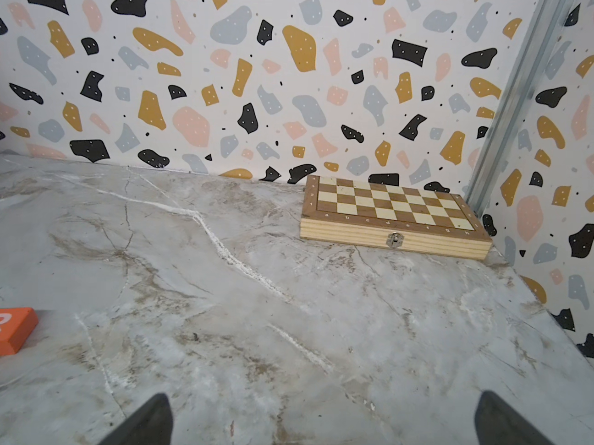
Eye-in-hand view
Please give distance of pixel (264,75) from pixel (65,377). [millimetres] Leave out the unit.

416

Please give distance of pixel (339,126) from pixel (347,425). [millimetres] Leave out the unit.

413

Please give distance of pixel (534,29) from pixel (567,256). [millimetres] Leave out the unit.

302

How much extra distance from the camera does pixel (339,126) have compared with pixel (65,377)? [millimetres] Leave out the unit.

281

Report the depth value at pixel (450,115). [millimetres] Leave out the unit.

490

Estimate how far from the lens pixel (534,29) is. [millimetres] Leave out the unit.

416

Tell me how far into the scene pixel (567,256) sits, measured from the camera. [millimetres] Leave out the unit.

358

